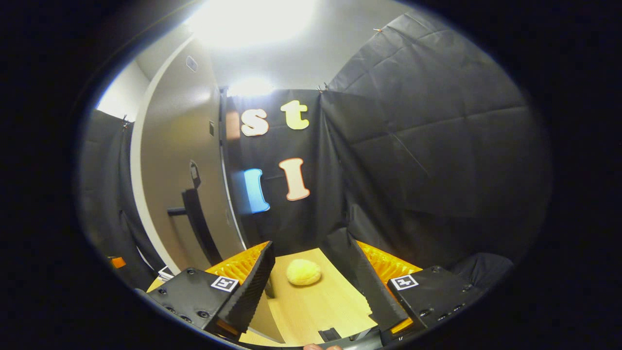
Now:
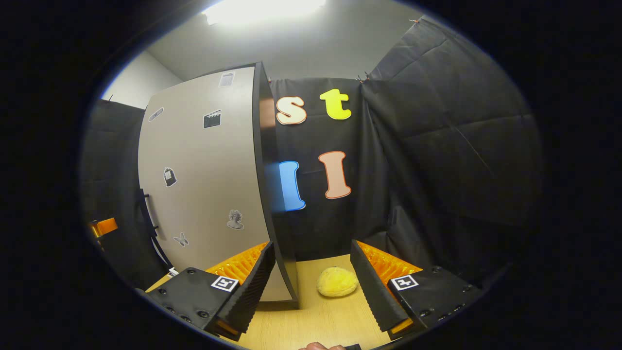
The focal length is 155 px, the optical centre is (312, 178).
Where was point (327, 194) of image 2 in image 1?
[288, 196]
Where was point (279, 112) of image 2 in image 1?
[243, 124]
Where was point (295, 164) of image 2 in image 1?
[259, 171]
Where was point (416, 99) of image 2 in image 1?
[363, 110]
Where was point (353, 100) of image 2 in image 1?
[311, 110]
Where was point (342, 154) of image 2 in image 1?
[300, 161]
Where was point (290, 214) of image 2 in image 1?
[256, 215]
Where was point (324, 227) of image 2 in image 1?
[288, 226]
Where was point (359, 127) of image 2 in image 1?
[316, 135]
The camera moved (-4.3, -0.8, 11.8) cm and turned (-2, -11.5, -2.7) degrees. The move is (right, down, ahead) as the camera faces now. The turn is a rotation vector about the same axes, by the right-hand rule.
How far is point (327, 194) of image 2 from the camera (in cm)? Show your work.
In image 1: (288, 196)
Lens distortion: small
Without the rotation = (288, 196) rotated by (2, 11.5, 2.7) degrees = (319, 190)
Shift in x = 319 - 327 = -8 px, too small to triangulate
Depth ≈ 87.5 cm
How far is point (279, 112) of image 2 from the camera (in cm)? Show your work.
In image 1: (243, 124)
Lens distortion: too large to triangulate
Depth ≈ 81.3 cm
